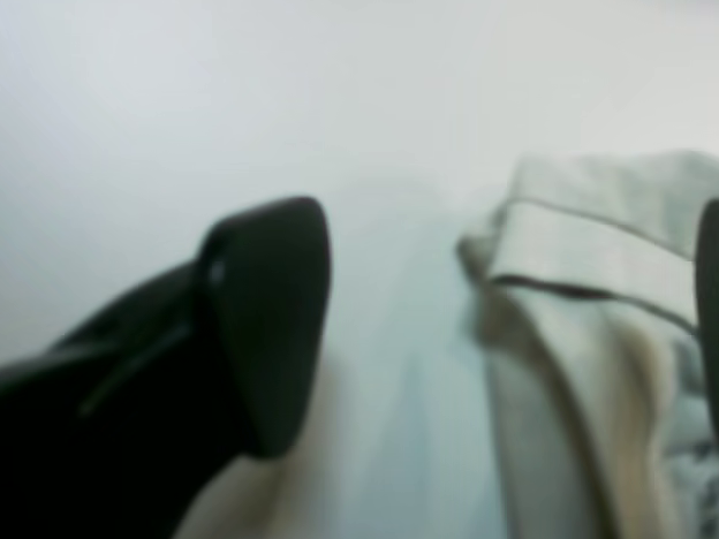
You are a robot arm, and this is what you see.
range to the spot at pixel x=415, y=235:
172 millimetres
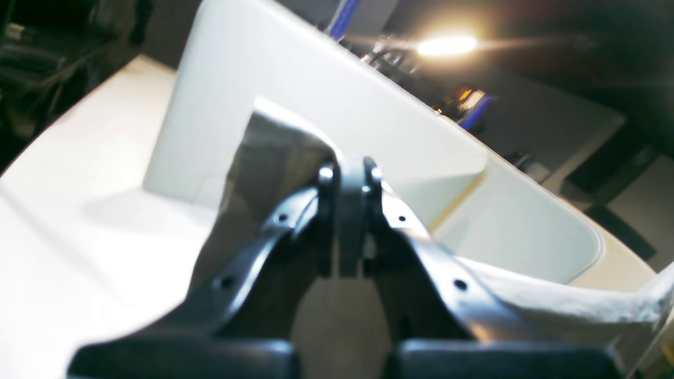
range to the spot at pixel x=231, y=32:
467 millimetres
